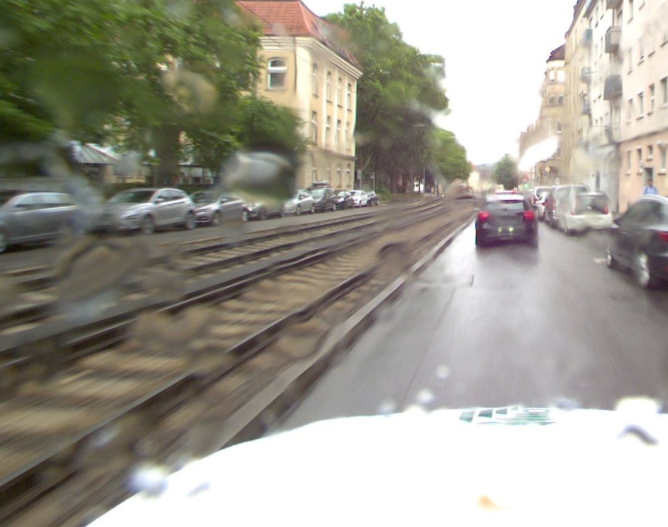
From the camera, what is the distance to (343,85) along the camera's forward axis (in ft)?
194

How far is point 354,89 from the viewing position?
63.1 m

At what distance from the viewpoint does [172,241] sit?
18.3m

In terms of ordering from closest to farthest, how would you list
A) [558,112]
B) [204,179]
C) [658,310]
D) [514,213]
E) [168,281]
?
[658,310] → [168,281] → [514,213] → [204,179] → [558,112]

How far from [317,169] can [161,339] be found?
4694cm

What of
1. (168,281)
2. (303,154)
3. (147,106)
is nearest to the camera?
(168,281)

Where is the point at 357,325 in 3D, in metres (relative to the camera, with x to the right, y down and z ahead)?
(0.31, 0.63, 6.44)

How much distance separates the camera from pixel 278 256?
13455 millimetres

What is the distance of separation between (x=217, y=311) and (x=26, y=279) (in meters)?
4.32

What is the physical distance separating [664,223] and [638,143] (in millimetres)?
21450

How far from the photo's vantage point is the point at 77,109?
712 inches

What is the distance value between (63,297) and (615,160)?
31.1m

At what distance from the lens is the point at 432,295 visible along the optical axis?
28.1ft

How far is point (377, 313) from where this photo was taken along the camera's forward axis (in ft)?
23.9

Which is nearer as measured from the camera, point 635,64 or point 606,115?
point 635,64

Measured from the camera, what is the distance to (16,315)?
313 inches

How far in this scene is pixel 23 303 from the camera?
938cm

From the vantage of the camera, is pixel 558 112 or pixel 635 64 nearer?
pixel 635 64

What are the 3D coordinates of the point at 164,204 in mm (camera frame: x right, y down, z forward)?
(-5414, -2136, 22233)

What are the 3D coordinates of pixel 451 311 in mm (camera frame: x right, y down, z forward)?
(1518, 609, 7417)

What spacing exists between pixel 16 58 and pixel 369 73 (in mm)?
53372

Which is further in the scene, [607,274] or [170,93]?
[170,93]

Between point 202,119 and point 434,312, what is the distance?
87.5ft
